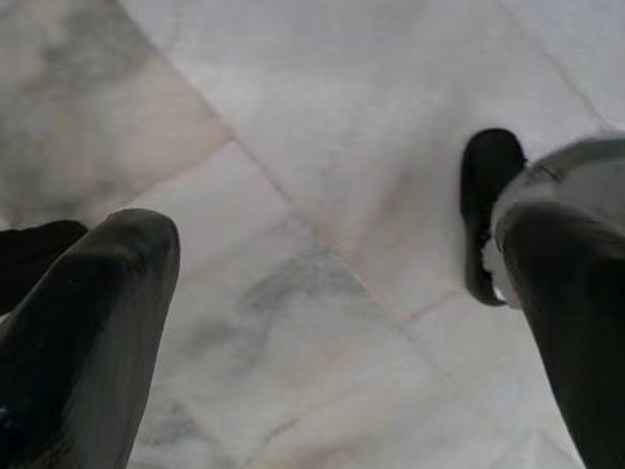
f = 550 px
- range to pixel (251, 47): 614 millimeters.
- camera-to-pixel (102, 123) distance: 654 millimeters.
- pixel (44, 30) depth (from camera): 645 millimeters.
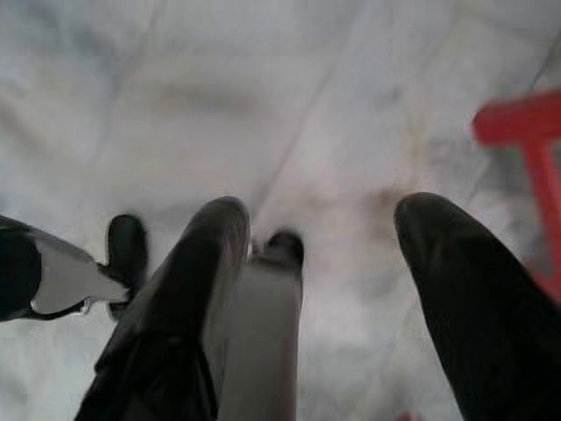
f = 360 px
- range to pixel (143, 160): 647 millimeters.
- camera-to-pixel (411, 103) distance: 602 millimeters.
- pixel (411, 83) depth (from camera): 598 millimeters.
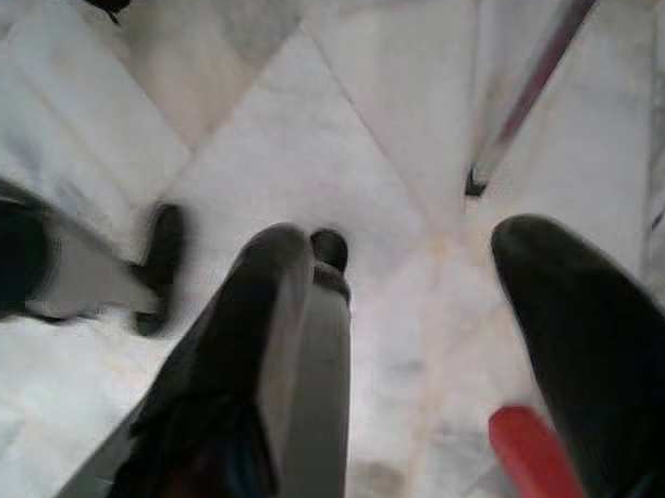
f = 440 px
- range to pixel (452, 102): 580 millimeters.
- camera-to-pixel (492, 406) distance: 653 millimeters.
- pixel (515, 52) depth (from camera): 569 millimeters.
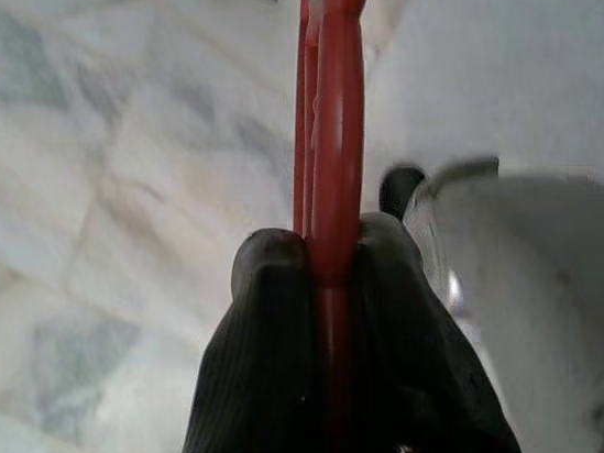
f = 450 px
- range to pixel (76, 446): 742 millimeters.
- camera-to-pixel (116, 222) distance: 654 millimeters.
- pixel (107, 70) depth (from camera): 600 millimeters.
